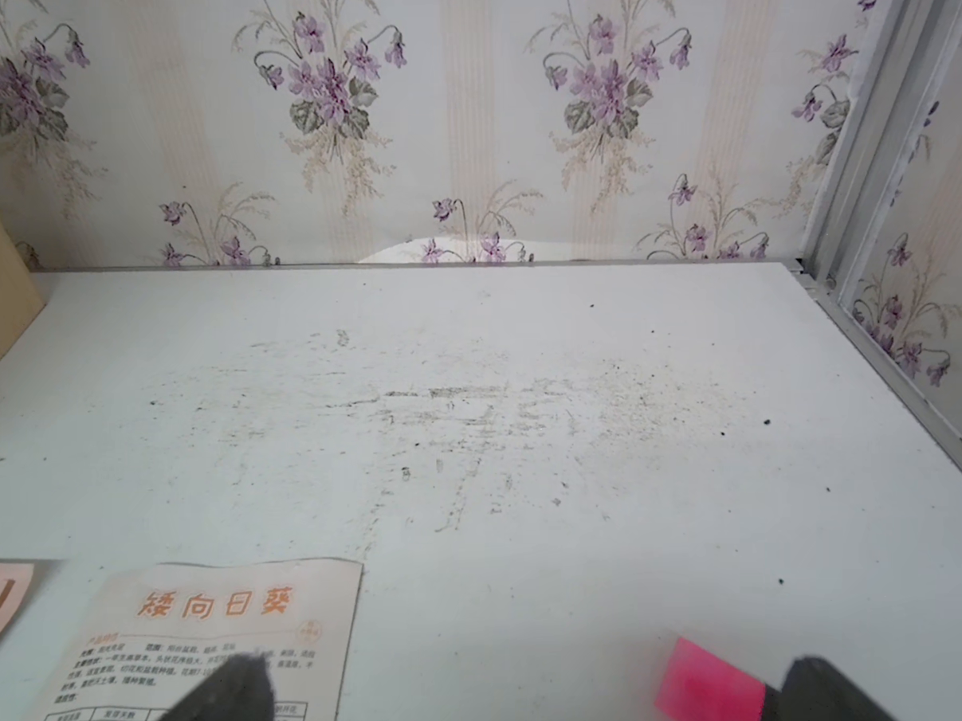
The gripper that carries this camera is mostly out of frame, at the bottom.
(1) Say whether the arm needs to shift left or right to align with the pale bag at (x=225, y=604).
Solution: left
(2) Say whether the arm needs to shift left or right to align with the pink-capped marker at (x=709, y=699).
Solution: right
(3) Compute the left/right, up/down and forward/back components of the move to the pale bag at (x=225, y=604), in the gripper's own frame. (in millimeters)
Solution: left: 124 millimetres, then down: 92 millimetres, then forward: 99 millimetres
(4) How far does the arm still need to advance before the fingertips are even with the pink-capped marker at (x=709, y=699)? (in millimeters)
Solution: 61 millimetres
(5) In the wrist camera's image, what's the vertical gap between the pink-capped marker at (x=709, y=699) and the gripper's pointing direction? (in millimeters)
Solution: down: 91 millimetres
